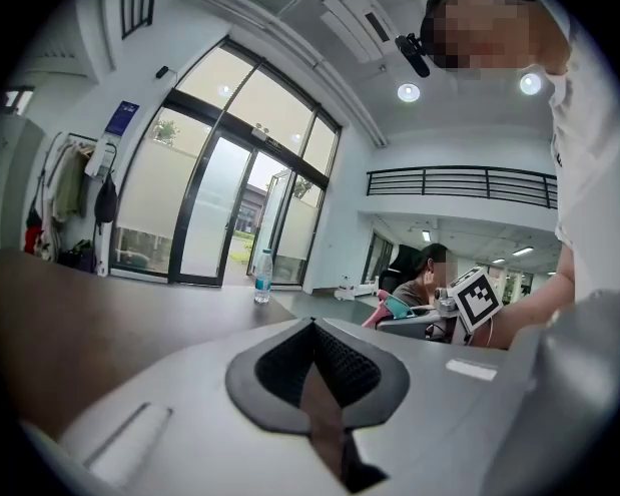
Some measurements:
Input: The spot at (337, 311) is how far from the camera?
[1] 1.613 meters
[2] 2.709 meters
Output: [2] 2.709 meters
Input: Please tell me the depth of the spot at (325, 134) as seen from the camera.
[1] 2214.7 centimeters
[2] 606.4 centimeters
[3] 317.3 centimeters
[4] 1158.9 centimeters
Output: [3] 317.3 centimeters
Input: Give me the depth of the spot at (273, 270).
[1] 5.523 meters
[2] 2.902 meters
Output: [2] 2.902 meters
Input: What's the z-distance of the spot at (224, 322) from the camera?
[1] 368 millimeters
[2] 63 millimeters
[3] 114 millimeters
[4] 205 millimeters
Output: [1] 368 millimeters
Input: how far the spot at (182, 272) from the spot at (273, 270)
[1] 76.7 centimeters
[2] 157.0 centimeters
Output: [2] 157.0 centimeters
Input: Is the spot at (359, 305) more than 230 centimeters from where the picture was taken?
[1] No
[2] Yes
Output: [2] Yes
